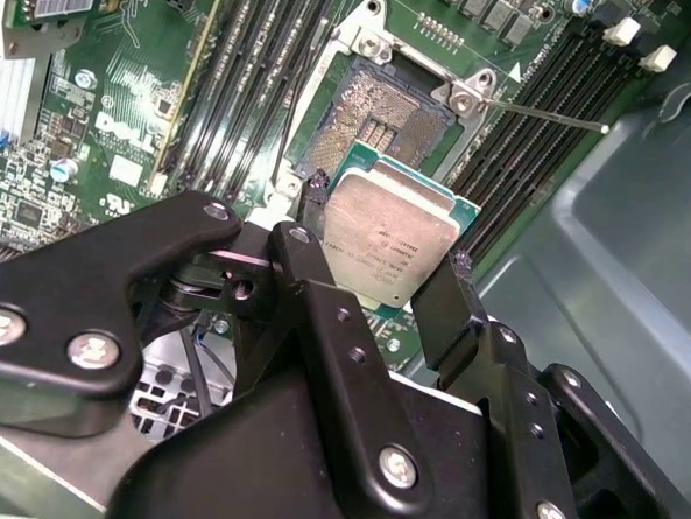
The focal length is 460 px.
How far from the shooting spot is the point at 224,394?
311mm

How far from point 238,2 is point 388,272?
0.395 ft

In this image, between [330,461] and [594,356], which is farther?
[594,356]

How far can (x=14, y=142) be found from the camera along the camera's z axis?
8.12 inches

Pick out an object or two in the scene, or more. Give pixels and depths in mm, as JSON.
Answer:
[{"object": "cpu", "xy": [392, 232], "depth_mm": 147}]

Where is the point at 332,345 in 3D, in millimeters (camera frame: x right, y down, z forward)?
(-2, 14, 78)

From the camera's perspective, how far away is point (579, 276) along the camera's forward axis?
0.19 meters

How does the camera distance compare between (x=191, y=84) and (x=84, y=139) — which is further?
(x=84, y=139)

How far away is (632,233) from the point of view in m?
0.18

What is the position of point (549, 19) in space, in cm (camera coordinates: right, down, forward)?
(8.2, -9.7, 18.4)

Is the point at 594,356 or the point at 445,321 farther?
the point at 594,356

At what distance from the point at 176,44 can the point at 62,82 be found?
0.173 ft

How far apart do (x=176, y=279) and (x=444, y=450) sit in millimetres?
65

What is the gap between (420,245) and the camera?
0.492ft

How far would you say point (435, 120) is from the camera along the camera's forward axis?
0.20 metres

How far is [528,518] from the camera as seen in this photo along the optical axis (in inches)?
2.61

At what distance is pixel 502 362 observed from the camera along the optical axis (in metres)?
0.11

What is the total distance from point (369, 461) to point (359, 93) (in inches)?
6.57
